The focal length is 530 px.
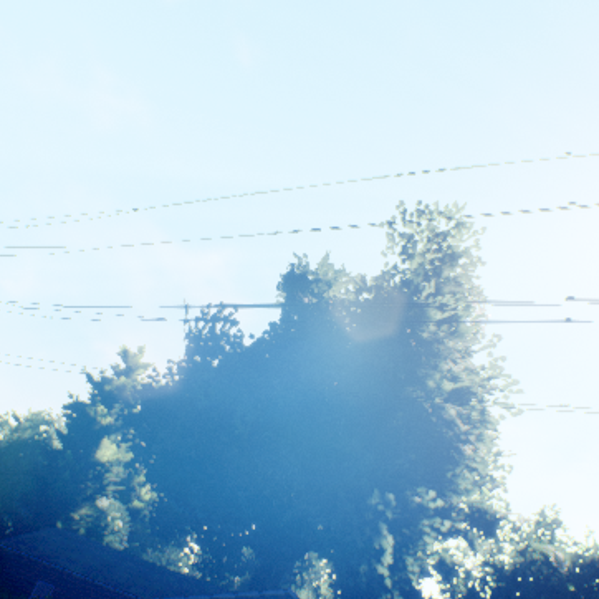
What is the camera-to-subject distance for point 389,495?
24285 millimetres

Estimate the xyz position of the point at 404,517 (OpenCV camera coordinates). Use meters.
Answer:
(6.12, 13.04, 30.82)

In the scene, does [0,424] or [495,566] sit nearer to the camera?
[495,566]

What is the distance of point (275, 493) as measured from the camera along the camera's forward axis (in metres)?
30.1

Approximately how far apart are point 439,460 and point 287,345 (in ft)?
47.0

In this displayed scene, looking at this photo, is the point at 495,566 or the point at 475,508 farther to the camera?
the point at 495,566

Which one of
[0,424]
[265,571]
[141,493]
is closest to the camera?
[265,571]

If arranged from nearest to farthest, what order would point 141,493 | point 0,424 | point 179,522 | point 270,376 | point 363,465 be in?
1. point 363,465
2. point 270,376
3. point 179,522
4. point 0,424
5. point 141,493

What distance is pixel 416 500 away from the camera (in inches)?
1194

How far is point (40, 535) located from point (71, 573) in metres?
5.39

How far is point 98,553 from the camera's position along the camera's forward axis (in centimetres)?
3052

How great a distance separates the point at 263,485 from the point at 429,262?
17.2 m

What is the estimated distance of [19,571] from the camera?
27232 mm

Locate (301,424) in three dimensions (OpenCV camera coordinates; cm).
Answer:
(8, 676, 2747)

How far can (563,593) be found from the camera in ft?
154

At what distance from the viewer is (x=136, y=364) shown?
163ft

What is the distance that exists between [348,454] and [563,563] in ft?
114

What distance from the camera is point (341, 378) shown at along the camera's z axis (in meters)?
30.2

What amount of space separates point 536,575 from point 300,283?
36.1 meters

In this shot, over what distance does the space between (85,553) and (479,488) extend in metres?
29.8

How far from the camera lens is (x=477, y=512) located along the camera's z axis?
43970mm

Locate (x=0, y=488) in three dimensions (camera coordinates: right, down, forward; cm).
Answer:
(-3324, 2144, 5595)

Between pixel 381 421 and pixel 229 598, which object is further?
pixel 381 421
